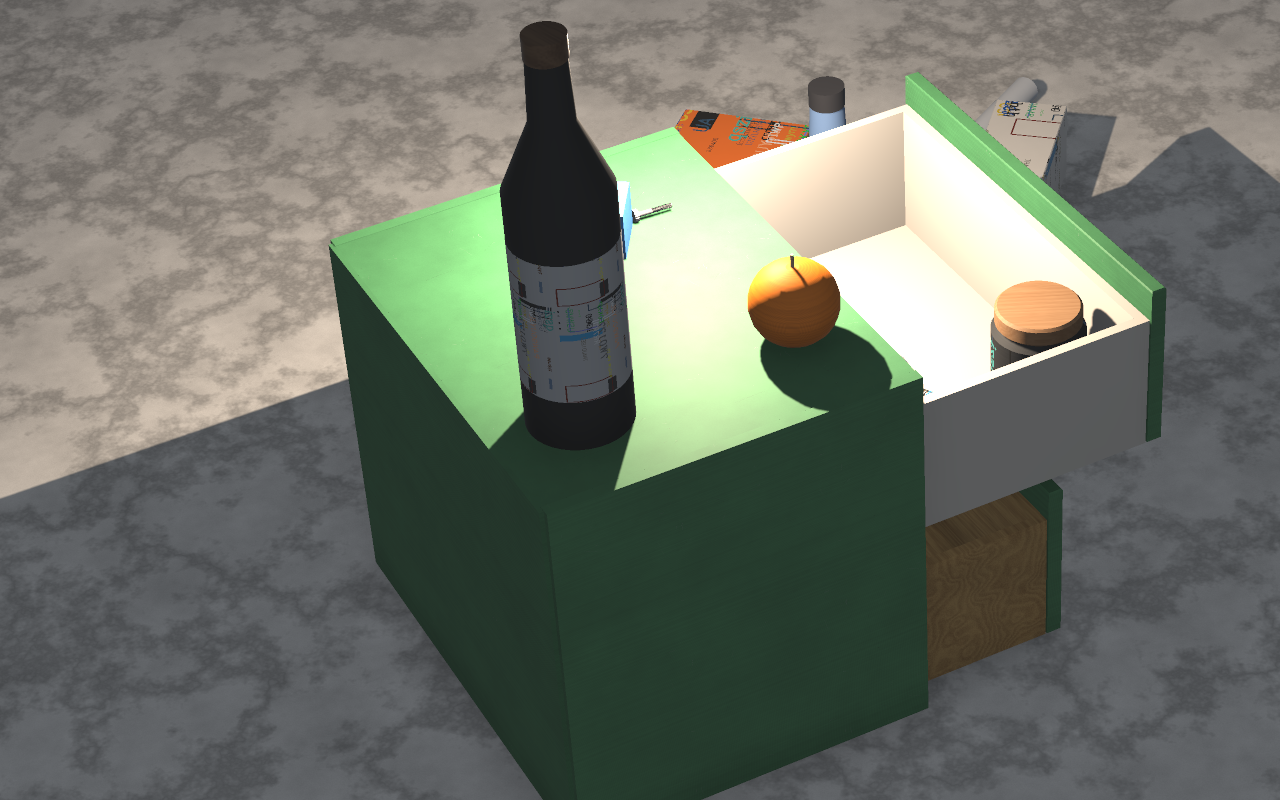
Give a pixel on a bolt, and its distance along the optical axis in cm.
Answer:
(649, 211), 240.5 cm

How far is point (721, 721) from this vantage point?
2322 millimetres

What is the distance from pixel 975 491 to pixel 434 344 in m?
0.40

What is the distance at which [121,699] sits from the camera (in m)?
2.48

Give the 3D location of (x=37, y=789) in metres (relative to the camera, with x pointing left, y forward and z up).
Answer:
(0.443, 2.410, -0.286)

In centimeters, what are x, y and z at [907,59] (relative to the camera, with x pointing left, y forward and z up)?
(-25.6, 313.8, 32.6)

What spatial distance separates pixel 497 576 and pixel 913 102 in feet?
1.81

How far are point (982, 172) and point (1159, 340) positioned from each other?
0.23 metres

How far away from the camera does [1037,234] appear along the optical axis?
2428 millimetres

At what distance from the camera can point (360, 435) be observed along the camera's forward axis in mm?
2506

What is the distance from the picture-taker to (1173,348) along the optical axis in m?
2.75

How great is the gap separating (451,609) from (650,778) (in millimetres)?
214

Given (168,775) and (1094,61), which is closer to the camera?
(168,775)

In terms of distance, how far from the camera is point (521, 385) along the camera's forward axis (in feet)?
7.21

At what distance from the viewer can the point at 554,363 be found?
7.061 feet

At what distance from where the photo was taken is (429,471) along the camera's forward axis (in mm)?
2357

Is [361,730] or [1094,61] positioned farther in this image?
[1094,61]
